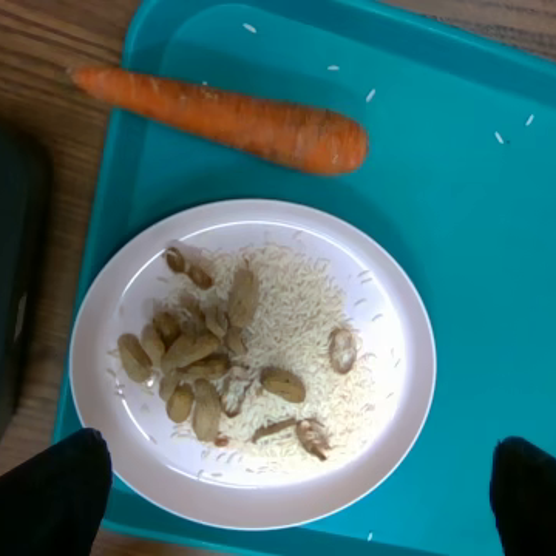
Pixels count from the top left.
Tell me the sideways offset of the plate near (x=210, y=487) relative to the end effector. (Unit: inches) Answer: Just about 2.1 in left.
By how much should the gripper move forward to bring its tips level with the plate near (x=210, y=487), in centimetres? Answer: Approx. 13.5 cm.
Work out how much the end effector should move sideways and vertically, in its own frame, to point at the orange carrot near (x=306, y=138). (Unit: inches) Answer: The gripper should go 0.1 in right and 1.2 in up.
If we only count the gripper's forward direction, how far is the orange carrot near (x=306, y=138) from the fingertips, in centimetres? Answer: The orange carrot near (x=306, y=138) is 15.2 cm ahead.
